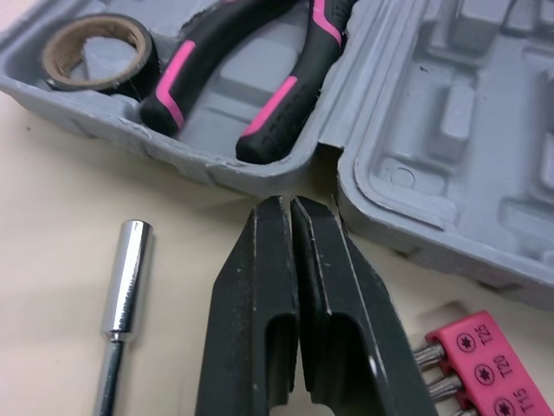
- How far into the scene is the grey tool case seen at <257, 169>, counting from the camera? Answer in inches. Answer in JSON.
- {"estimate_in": 3.6}
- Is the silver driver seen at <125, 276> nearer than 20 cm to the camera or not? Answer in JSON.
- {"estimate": true}
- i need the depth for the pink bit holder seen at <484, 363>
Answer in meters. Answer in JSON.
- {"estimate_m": 0.084}
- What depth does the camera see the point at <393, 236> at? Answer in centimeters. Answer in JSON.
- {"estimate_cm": 9.2}
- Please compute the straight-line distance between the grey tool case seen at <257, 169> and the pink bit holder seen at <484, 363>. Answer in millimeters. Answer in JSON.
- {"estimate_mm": 76}
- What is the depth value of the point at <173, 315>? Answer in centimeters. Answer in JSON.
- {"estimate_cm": 9.7}
